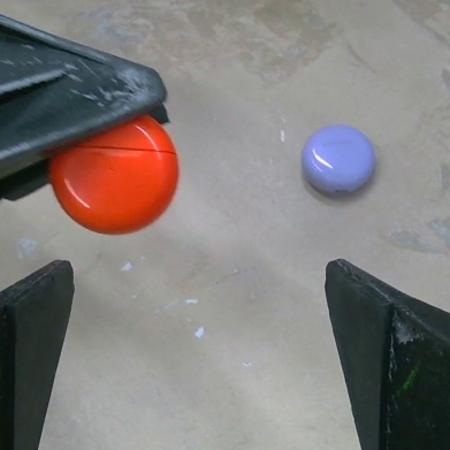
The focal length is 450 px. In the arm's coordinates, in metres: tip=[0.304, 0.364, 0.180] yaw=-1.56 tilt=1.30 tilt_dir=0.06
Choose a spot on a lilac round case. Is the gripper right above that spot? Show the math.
Lilac round case: at (338, 158)
Spot straight below the gripper: (244, 340)
Offset right in the picture ≈ 0.071 m
Offset up in the picture ≈ 0.115 m
Picture right, in the arm's axes = (cos(yaw), sin(yaw)) = (cos(-1.56), sin(-1.56)) = (0.011, -1.000)
Picture up, in the arm's axes = (-sin(yaw), cos(yaw)) = (1.000, 0.011)
Move = offset right × picture right + offset up × picture up = 0.071 × (0.011, -1.000) + 0.115 × (1.000, 0.011) = (0.116, -0.070) m
New position = tip + move = (0.304, 0.364) + (0.116, -0.070) = (0.420, 0.294) m
Distance to move = √(0.116² + (-0.070)²) = 0.135 m
Lined up (within 0.02 m)? 0.135 ≥ 0.02, so no
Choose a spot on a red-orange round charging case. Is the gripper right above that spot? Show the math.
Red-orange round charging case: at (114, 181)
Spot straight below the gripper: (244, 340)
Offset right in the picture ≈ -0.031 m
Offset up in the picture ≈ 0.034 m
Picture right, in the arm's axes = (cos(yaw), sin(yaw)) = (cos(-1.56), sin(-1.56)) = (0.011, -1.000)
Picture up, in the arm's axes = (-sin(yaw), cos(yaw)) = (1.000, 0.011)
Move = offset right × picture right + offset up × picture up = -0.031 × (0.011, -1.000) + 0.034 × (1.000, 0.011) = (0.034, 0.031) m
New position = tip + move = (0.304, 0.364) + (0.034, 0.031) = (0.338, 0.395) m
Distance to move = √(0.034² + 0.031²) = 0.046 m
Lined up (within 0.02 m)? 0.046 ≥ 0.02, so no
